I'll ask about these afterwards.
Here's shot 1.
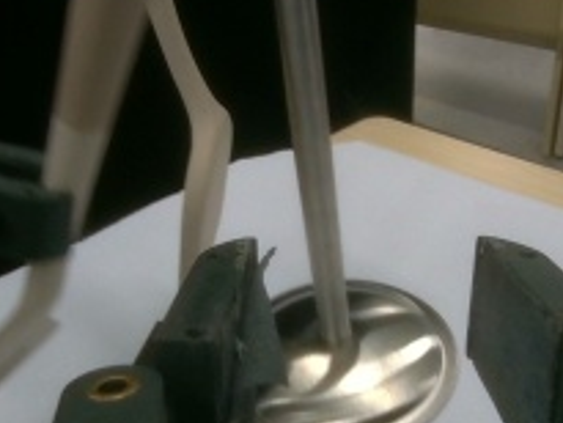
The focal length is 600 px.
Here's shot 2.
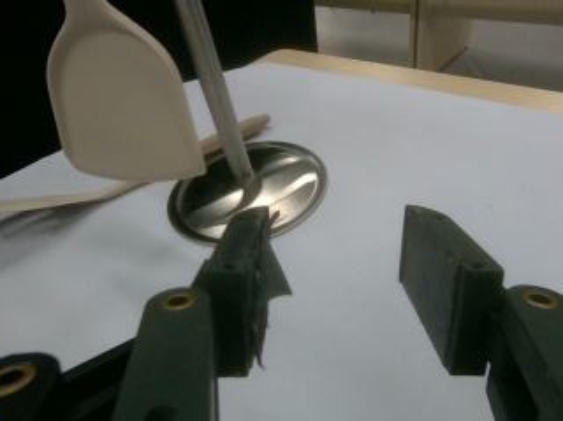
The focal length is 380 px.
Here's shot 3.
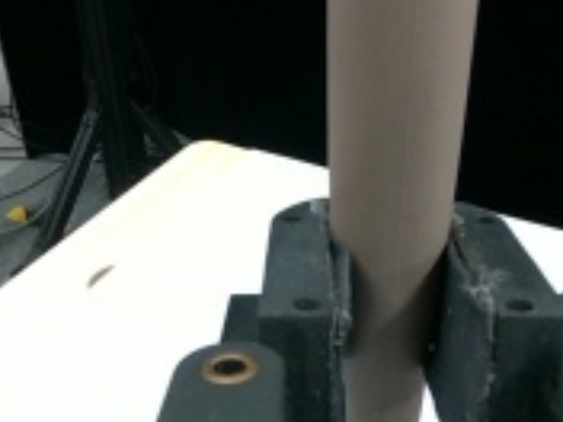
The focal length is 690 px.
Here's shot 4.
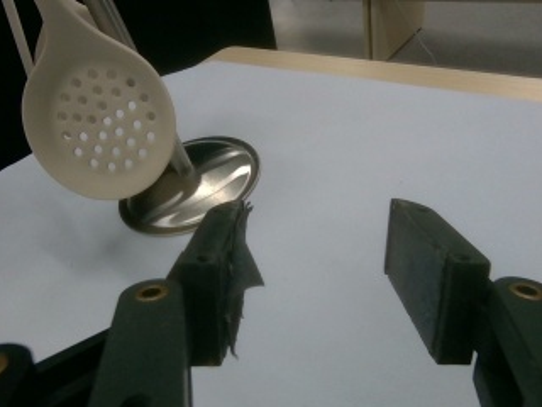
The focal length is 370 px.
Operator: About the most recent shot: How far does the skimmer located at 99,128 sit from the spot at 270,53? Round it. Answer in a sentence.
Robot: The real-world distance between the spot at 270,53 and the skimmer located at 99,128 is approximately 0.39m.
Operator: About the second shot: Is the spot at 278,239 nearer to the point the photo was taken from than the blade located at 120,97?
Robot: No
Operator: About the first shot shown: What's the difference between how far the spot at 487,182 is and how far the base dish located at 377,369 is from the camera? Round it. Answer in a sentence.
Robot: The spot at 487,182 is more remote from the camera than the base dish located at 377,369 by 0.20m.
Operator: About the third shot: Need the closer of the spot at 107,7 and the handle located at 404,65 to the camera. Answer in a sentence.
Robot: Looking at the spot at 107,7 and the handle located at 404,65, what sits nearer the lens is the handle located at 404,65.
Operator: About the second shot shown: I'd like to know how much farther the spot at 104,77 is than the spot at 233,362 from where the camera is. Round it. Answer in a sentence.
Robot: The extra depth of the spot at 104,77 over the spot at 233,362 is 0.17m.
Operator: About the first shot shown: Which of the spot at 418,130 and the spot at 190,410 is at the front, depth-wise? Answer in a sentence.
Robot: Looking at the spot at 418,130 and the spot at 190,410, the camera sits closer to the spot at 190,410.
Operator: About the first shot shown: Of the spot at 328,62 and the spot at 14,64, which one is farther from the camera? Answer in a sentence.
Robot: Of the spot at 14,64 and the spot at 328,62, the more distant from the viewpoint is the spot at 328,62.
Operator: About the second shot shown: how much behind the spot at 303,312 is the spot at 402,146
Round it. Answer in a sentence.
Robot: The spot at 402,146 is more remote from the camera than the spot at 303,312 by 0.11m.
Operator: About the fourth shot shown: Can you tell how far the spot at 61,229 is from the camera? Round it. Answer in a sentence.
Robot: The camera sees the spot at 61,229 at a depth of 0.36m.
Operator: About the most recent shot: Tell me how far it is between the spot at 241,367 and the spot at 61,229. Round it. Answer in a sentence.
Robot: Measured in 3D, the distance from the spot at 241,367 to the spot at 61,229 is 0.24m.
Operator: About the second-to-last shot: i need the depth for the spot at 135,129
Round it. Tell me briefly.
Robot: The camera is separated from the spot at 135,129 by 1.60m.
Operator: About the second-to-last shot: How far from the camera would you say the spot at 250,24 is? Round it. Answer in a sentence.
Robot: In camera coordinates, the spot at 250,24 has a depth of 1.40m.
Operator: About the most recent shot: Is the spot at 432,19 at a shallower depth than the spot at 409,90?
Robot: No
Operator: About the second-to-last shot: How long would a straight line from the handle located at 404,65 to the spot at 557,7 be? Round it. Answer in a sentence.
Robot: Taking depth into account, the handle located at 404,65 and the spot at 557,7 are 1.18m apart.
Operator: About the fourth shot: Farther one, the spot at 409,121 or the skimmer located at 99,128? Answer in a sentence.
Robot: Of the spot at 409,121 and the skimmer located at 99,128, the camera is farther from the spot at 409,121.
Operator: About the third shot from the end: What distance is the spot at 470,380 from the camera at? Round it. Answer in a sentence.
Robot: Along the camera's viewing axis, the spot at 470,380 is 0.20m out.
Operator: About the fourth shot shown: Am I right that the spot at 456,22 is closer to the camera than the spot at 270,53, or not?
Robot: No
